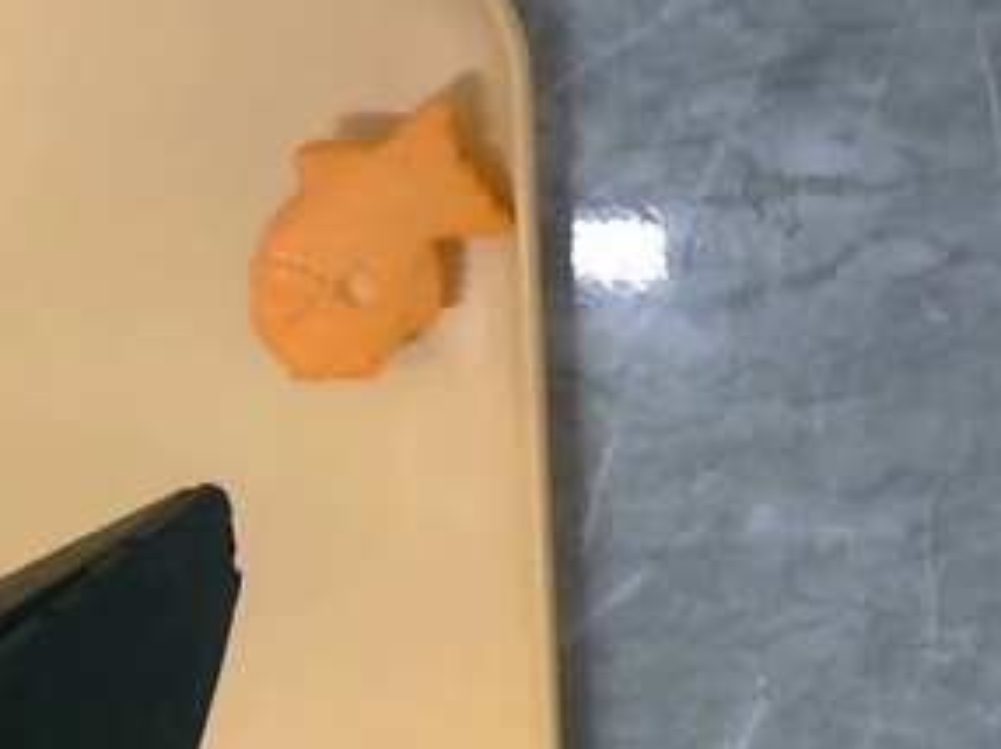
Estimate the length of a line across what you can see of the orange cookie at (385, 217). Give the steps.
True size ≈ 5.5 cm
Endpoints: (260, 333), (461, 148)
Size in pixels = √((461 - 260)² + (333 - 148)²) = 273 px
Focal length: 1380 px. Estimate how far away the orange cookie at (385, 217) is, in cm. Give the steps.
Distance = focal length · true size / size in pixels = 1380 · 5.5 / 273 = 27.8 cm
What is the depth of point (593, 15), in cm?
25.6
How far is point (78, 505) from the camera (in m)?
0.313
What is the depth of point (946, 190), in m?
0.255
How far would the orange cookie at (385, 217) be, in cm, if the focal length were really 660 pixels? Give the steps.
Distance = focal length · true size / size in pixels = 660 · 5.5 / 273 = 13.3 cm
